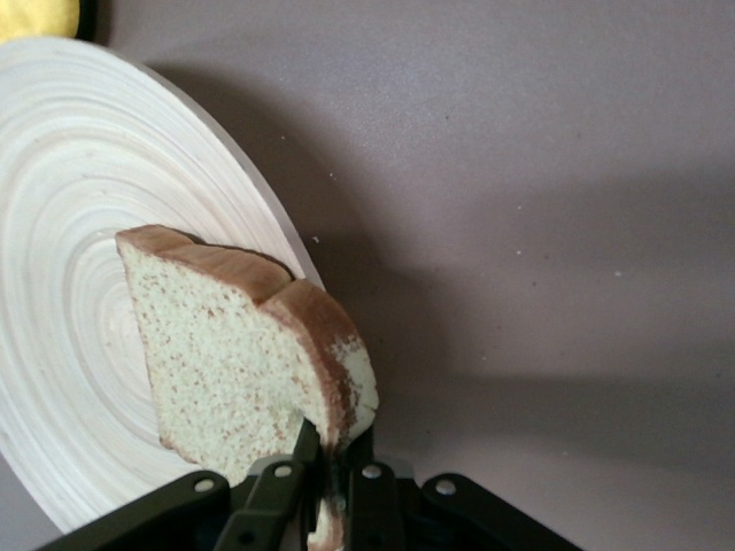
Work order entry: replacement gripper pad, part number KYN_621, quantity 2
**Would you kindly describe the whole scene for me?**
A black gripper at the bottom of the view grasps a slice of bread with a brown crust, with a round, pale, ringed plate beneath it on the left. The plate rests on a plain greyish surface with small specks and soft shadows. Part of something yellow can be seen in the top left corner.

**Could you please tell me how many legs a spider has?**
Eight legs.

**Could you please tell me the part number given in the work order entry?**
The part number is KYN_621.

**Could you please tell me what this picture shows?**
A black gripper is holding a slice of bread over a round, pale plate with a ringed pattern.

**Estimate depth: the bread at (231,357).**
0.159 metres

